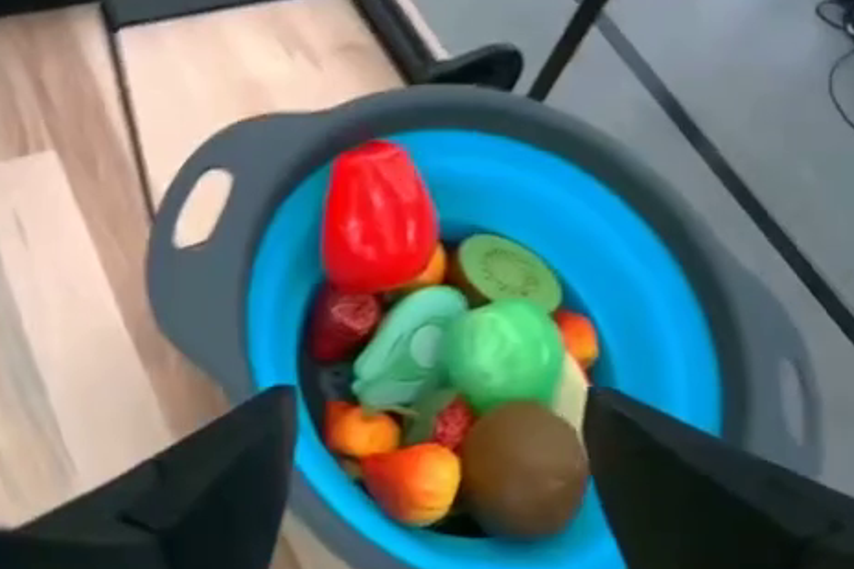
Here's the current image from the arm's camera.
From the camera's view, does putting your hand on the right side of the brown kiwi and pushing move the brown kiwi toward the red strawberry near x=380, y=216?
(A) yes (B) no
A
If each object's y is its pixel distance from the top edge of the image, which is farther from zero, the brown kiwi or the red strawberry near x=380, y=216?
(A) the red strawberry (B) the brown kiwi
B
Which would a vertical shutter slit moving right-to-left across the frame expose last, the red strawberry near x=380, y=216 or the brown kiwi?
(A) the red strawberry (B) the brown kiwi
A
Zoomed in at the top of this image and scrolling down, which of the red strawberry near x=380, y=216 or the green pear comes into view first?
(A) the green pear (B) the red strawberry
B
